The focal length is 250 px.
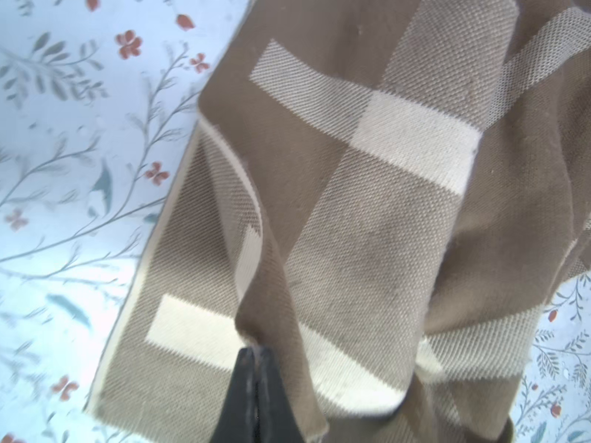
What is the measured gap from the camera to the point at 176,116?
0.500 ft

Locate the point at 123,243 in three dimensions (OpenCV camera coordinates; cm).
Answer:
(-11.0, 1.3, 14.5)

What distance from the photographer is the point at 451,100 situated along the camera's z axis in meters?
0.141

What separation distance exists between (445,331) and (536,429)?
0.466 ft

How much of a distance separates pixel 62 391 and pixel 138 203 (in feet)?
0.393

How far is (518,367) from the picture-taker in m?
0.175

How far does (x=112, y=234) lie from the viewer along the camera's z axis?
14.3 centimetres

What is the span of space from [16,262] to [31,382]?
0.230 feet

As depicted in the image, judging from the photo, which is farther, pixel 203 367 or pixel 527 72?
pixel 527 72

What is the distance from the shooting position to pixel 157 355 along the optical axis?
0.152m

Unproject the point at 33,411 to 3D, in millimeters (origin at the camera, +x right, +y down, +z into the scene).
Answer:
(-161, 110, 132)

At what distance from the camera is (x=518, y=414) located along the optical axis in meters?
0.233

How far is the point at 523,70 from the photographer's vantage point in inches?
7.58

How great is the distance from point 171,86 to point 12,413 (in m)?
0.215

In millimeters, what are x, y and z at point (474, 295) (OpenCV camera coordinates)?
(116, 46, 183)

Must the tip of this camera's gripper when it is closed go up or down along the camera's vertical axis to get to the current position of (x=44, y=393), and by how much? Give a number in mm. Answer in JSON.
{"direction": "down", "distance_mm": 51}

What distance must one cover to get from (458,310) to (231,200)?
0.167 metres

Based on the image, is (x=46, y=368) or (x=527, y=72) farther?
(x=527, y=72)

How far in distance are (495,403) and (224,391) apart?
0.567ft

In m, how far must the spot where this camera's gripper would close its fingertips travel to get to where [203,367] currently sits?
0.092

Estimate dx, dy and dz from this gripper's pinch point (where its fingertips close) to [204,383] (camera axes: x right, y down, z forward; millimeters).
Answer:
(-48, 53, 66)

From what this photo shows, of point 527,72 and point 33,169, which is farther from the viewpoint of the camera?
point 527,72

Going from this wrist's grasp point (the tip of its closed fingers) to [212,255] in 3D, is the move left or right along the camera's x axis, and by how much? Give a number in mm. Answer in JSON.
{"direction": "left", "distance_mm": 43}

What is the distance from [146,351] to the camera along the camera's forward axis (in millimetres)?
150

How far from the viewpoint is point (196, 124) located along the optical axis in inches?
6.14
